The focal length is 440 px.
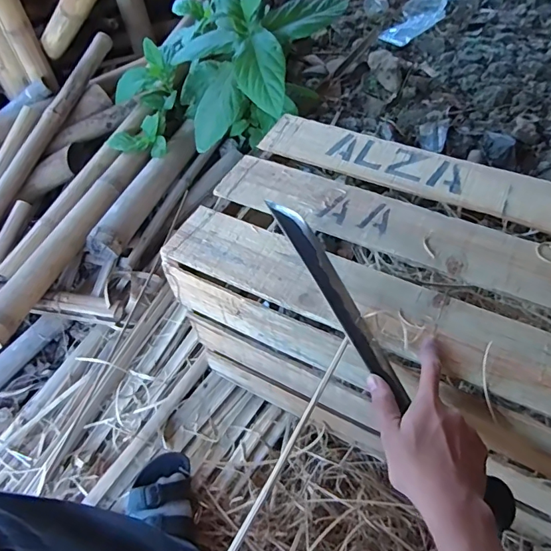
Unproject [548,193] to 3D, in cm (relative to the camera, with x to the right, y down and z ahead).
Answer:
(36.3, -10.9, 57.7)

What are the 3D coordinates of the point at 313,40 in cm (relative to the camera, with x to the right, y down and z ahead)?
(13.7, -84.8, 155.5)

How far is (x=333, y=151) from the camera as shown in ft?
2.18

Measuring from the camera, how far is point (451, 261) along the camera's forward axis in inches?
20.56

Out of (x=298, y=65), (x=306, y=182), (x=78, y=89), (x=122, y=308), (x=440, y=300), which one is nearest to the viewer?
(x=440, y=300)

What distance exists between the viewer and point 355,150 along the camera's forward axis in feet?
2.17

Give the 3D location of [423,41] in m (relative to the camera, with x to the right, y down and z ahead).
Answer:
(0.516, -0.815, 1.501)

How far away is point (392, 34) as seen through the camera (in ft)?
4.94

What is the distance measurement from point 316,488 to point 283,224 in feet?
1.46

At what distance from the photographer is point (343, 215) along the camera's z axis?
585 millimetres

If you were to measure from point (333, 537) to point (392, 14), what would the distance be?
1675 millimetres

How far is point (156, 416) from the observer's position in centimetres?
78.9

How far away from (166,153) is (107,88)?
36.3 cm

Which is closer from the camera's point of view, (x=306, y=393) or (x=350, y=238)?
(x=350, y=238)

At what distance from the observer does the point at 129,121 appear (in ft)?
3.78

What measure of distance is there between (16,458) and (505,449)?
0.78m

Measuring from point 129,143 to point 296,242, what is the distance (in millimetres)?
777

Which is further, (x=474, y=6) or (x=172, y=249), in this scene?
(x=474, y=6)

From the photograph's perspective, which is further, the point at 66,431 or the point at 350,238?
the point at 66,431

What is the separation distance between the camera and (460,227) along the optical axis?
1.823 ft

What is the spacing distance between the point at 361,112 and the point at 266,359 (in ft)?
3.22

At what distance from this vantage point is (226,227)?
595 mm

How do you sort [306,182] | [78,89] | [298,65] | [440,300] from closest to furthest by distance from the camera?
1. [440,300]
2. [306,182]
3. [78,89]
4. [298,65]
